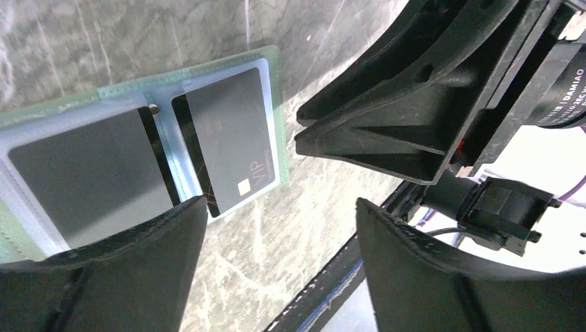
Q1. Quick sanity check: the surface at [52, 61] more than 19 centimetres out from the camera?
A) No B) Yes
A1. A) No

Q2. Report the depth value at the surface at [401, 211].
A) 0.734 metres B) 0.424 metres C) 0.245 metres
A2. B) 0.424 metres

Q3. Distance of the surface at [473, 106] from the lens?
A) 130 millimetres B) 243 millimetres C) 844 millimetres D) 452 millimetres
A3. A) 130 millimetres

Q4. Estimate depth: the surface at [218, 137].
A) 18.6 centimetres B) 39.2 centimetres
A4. A) 18.6 centimetres

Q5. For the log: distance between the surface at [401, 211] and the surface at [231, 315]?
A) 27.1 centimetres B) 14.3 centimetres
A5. A) 27.1 centimetres

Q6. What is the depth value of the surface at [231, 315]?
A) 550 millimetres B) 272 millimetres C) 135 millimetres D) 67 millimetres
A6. B) 272 millimetres

